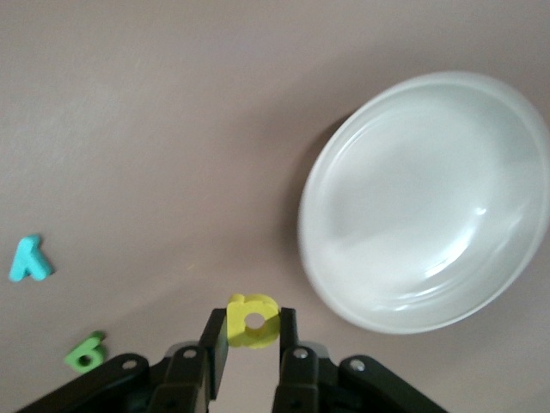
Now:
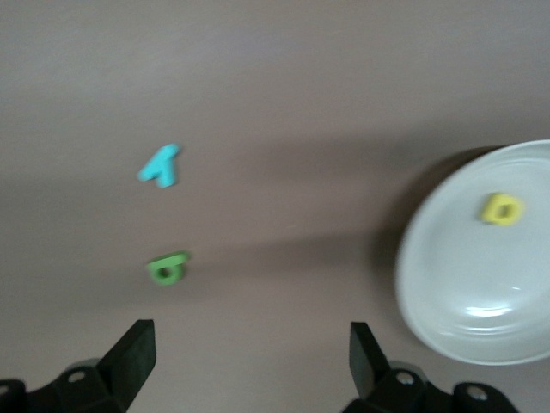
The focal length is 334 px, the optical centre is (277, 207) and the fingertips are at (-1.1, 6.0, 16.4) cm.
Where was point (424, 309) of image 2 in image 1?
[348, 287]
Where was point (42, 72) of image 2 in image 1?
out of view
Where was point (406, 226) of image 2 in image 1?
[298, 209]
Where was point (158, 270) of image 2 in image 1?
[78, 360]
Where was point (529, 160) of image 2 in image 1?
[399, 112]
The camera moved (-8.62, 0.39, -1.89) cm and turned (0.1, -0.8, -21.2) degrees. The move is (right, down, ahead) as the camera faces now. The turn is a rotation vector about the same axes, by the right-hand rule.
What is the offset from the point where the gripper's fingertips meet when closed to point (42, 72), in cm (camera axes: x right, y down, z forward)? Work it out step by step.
Same point in image 1: out of view, so can't triangulate
Depth ≈ 23.9 cm
Right of the camera ≈ -17.0 cm
Down from the camera ≈ -9.8 cm
Offset = (right, down, depth) − fingertips = (-17.0, -9.8, 23.9) − (-1.1, 6.0, 16.4) = (-15.9, -15.8, 7.5) cm
Between the fingers? no
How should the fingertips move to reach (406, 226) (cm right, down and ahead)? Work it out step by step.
Same point in image 1: (298, 209)
Lens distortion: small
With the camera's turn undone = (298, 209) rotated by (-0.1, 0.8, 21.2) degrees = (300, 218)
Parallax in x = 300 − 406 = -106 px
Pixels from centre = 300 − 277 = 23 px
Depth = (focal length × move right − pixels from centre × move ahead) ÷ parallax = (334 × (-8.62) − 23 × (-1.89)) ÷ (-106) = (-2879.08 − (-43.47)) ÷ (-106) = -2835.61 ÷ (-106) = 26.8 cm
Right of the camera ≈ 10.5 cm
Down from the camera ≈ 1.5 cm
Offset = (right, down, depth) − fingertips = (10.5, 1.5, 26.8) − (-1.1, 6.0, 16.4) = (11.6, -4.5, 10.4) cm
Between the fingers? no
